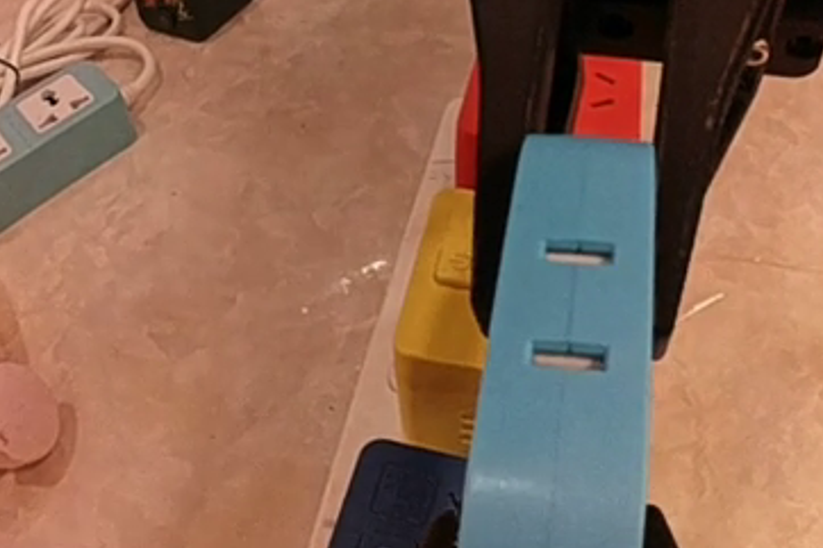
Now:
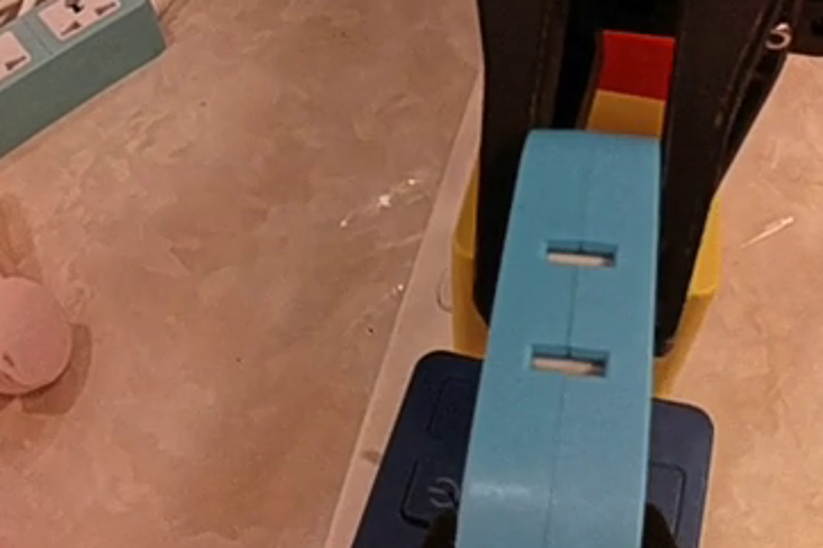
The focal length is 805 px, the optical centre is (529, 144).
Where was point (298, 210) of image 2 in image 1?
[263, 296]
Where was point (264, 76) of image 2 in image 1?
[230, 166]
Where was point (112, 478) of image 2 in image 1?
[100, 544]
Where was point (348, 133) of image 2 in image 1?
[308, 222]
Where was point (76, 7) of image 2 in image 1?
[52, 100]
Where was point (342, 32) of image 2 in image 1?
[301, 124]
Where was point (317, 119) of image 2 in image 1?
[279, 209]
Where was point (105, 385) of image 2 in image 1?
[91, 459]
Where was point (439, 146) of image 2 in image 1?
[392, 234]
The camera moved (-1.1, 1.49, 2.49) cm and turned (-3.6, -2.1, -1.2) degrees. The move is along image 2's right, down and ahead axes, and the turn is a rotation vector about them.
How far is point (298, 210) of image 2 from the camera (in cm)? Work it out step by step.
Match in image 1: (263, 296)
Lens distortion: too large to triangulate
Depth ≈ 29.2 cm
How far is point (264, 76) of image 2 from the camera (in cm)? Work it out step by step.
Match in image 1: (230, 166)
Lens distortion: too large to triangulate
Depth ≈ 34.5 cm
